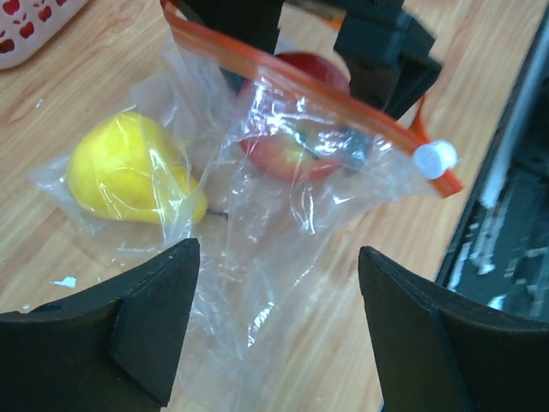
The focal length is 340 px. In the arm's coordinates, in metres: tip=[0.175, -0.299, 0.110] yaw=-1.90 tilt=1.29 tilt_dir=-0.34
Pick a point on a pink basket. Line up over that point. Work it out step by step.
Pink basket: at (29, 21)
Spot straight below the gripper: (272, 291)
Offset right in the picture ≈ -0.207 m
Offset up in the picture ≈ 0.203 m
Picture right, in the arm's axes = (cos(yaw), sin(yaw)) = (cos(-1.90), sin(-1.90)) = (-0.323, -0.946)
Picture up, in the arm's axes = (-sin(yaw), cos(yaw)) = (0.946, -0.323)
Move = offset right × picture right + offset up × picture up = -0.207 × (-0.323, -0.946) + 0.203 × (0.946, -0.323) = (0.259, 0.130) m
Goal = tip + move = (0.175, -0.299) + (0.259, 0.130) = (0.434, -0.169) m
Distance to move = √(0.259² + 0.130²) = 0.290 m
Lined up before the move (within 0.02 m)? 0.290 ≥ 0.02, so no
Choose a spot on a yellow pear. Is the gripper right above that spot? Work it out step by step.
Yellow pear: at (126, 171)
Spot straight below the gripper: (272, 291)
Offset right in the picture ≈ -0.092 m
Offset up in the picture ≈ 0.058 m
Picture right, in the arm's axes = (cos(yaw), sin(yaw)) = (cos(-1.90), sin(-1.90)) = (-0.323, -0.946)
Picture up, in the arm's axes = (-sin(yaw), cos(yaw)) = (0.946, -0.323)
Move = offset right × picture right + offset up × picture up = -0.092 × (-0.323, -0.946) + 0.058 × (0.946, -0.323) = (0.085, 0.068) m
Goal = tip + move = (0.175, -0.299) + (0.085, 0.068) = (0.260, -0.231) m
Distance to move = √(0.085² + 0.068²) = 0.109 m
Lined up (within 0.02 m)? 0.109 ≥ 0.02, so no
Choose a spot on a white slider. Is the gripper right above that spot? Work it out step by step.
White slider: at (433, 158)
Spot straight below the gripper: (272, 291)
Offset right in the picture ≈ 0.063 m
Offset up in the picture ≈ 0.034 m
Picture right, in the arm's axes = (cos(yaw), sin(yaw)) = (cos(-1.90), sin(-1.90)) = (-0.323, -0.946)
Picture up, in the arm's axes = (-sin(yaw), cos(yaw)) = (0.946, -0.323)
Move = offset right × picture right + offset up × picture up = 0.063 × (-0.323, -0.946) + 0.034 × (0.946, -0.323) = (0.012, -0.071) m
Goal = tip + move = (0.175, -0.299) + (0.012, -0.071) = (0.187, -0.370) m
Distance to move = √(0.012² + (-0.071)²) = 0.072 m
Lined up (within 0.02 m)? 0.072 ≥ 0.02, so no
